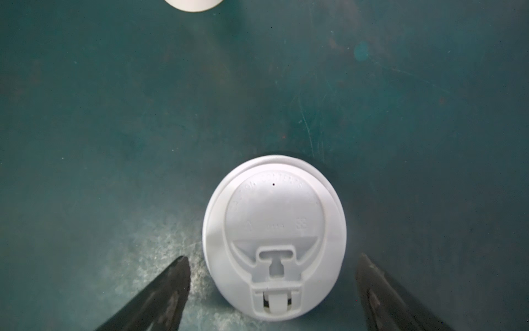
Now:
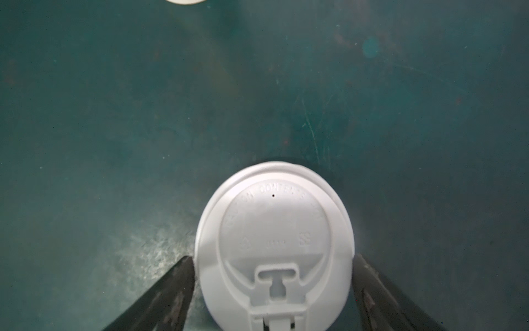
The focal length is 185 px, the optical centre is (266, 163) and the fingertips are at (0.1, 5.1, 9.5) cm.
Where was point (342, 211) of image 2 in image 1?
[335, 199]
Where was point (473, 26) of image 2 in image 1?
[456, 32]
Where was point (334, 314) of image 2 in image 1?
[326, 289]
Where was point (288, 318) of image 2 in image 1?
[285, 293]
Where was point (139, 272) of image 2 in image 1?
[150, 253]
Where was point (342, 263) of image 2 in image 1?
[335, 246]
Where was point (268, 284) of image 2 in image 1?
[268, 263]
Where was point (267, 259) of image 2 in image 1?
[267, 240]
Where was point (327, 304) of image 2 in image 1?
[320, 280]
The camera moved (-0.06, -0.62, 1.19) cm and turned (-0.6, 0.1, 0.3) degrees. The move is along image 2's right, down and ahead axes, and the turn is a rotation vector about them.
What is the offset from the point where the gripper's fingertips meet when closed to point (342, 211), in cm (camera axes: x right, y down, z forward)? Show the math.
Match in image 1: (335, 199)
Lens distortion: small
Corrected for the turn = (335, 199) rotated by (0.6, -0.1, -0.3) degrees = (335, 197)
Shift in y = 197 - 211 = -14 px
Pixels from centre = 197 - 163 = 34 px
Depth = (focal length * move down - pixels from centre * move ahead) / shift = (185 * (-0.62) - 34 * 1.19) / (-14) = (-114.7 - 40.46) / (-14) = -155.16 / (-14) = 11.1 cm
Right of the camera ~ 4.6 cm
Down from the camera ~ 2.7 cm
Offset = (right, down, depth) - fingertips = (4.6, 2.7, 11.1) - (0.1, 5.1, 9.5) = (4.5, -2.4, 1.6) cm
Would the fingertips close on that exact spot? no
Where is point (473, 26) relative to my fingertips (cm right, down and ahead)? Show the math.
Match in image 1: (456, 32)
Lens distortion: small
Corrected for the turn = (456, 32) rotated by (0.6, -0.1, -0.3) degrees = (456, 28)
Shift in x = 456 - 473 = -17 px
Pixels from centre = 456 - 266 = 190 px
Depth = (focal length * move right - pixels from centre * move ahead) / shift = (185 * (-0.06) - 190 * 1.19) / (-17) = (-11.1 - 226.1) / (-17) = -237.2 / (-17) = 14.0 cm
Right of the camera ~ 15.7 cm
Down from the camera ~ -9.7 cm
Offset = (right, down, depth) - fingertips = (15.7, -9.7, 14.0) - (0.1, 5.1, 9.5) = (15.6, -14.8, 4.5) cm
Would the fingertips close on that exact spot? no
